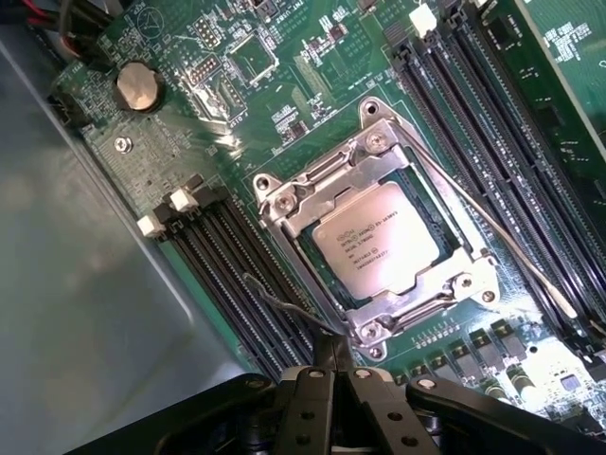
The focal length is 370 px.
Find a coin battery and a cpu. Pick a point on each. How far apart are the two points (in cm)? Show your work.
Coin battery: pixel (137, 87), depth ≈ 16.3 cm
Cpu: pixel (376, 247), depth ≈ 15.7 cm
Offset across the image ≈ 12.5 cm
Depth offset = 16.3 − 15.7 = 0.6 cm
Distance = √(offset across the image² + depth offset²) = √(12.5² + 0.6²) = 12.5 cm
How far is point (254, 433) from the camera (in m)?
0.10
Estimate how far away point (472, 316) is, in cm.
16.4
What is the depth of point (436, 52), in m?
0.14
